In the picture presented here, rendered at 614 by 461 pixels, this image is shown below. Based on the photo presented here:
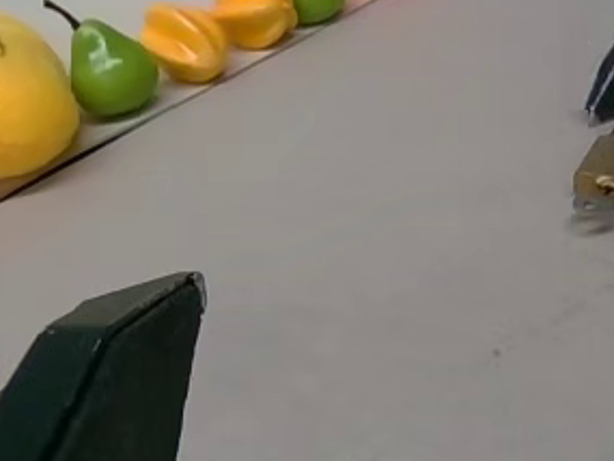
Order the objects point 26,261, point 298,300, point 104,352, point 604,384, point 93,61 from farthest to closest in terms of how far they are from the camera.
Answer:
point 93,61 > point 26,261 > point 298,300 > point 604,384 > point 104,352

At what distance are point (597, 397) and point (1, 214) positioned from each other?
20.2 cm

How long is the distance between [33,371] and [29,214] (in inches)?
8.87

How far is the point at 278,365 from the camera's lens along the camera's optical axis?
213 mm

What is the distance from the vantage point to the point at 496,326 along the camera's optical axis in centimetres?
20.9

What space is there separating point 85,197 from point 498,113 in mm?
142

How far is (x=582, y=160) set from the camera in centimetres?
24.4

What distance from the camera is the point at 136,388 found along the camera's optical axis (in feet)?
0.272

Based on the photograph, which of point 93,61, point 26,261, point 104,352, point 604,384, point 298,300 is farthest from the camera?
point 93,61

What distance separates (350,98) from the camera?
316mm

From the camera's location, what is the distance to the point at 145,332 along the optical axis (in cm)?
8.6

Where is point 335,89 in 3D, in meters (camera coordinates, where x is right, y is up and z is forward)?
(0.011, 0.054, 0.324)

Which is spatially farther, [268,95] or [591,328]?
[268,95]

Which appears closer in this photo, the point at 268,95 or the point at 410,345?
the point at 410,345

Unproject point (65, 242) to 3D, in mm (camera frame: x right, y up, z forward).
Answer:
(-74, -4, 272)

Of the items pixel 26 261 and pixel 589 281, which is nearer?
pixel 589 281

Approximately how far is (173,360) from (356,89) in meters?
0.239

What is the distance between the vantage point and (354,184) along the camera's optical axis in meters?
0.271

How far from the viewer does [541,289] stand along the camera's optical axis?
0.217 m

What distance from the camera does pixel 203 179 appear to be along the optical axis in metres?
0.288

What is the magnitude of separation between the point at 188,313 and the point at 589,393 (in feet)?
0.394

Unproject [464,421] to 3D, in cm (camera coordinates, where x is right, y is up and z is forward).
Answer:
(3.6, -4.3, 18.8)

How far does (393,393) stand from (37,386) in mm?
135
